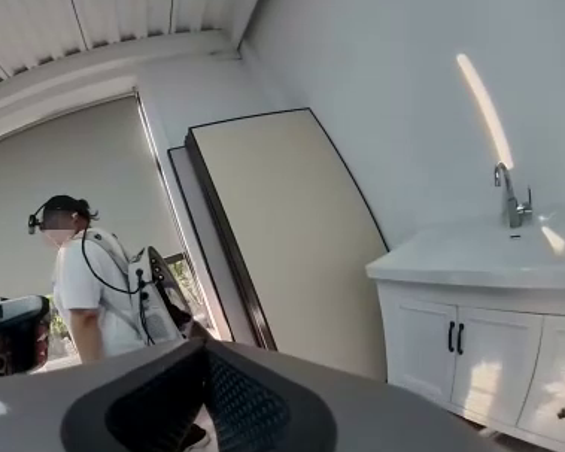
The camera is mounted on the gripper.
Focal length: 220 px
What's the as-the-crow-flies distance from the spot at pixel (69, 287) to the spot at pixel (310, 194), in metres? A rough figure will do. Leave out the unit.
1.30
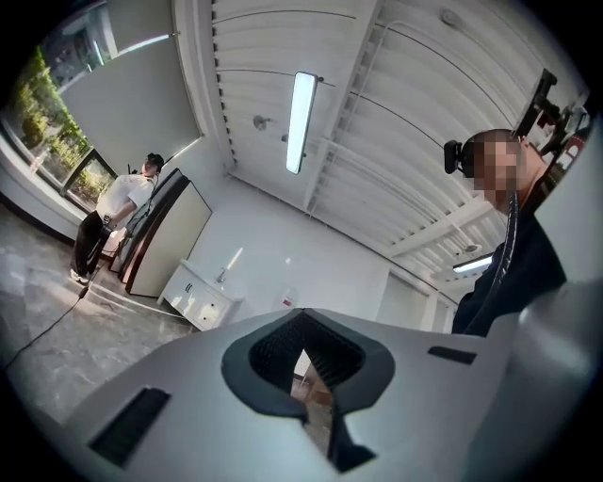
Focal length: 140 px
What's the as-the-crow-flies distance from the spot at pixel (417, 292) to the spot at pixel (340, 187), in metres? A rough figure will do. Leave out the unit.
3.21
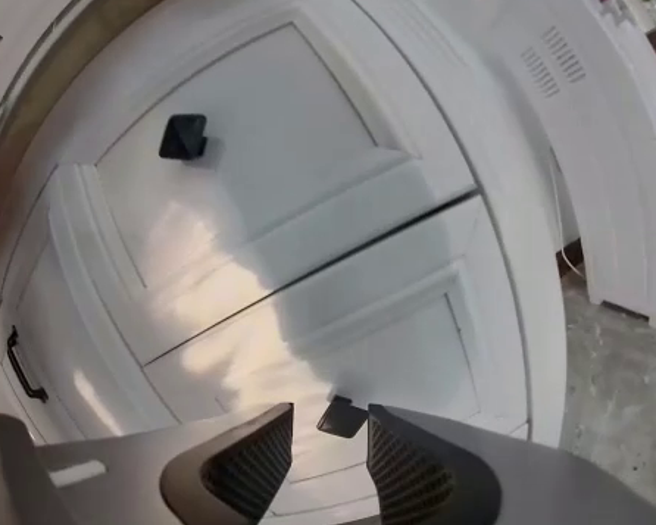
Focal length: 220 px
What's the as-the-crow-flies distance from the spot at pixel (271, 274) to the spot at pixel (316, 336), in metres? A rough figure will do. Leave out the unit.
0.05
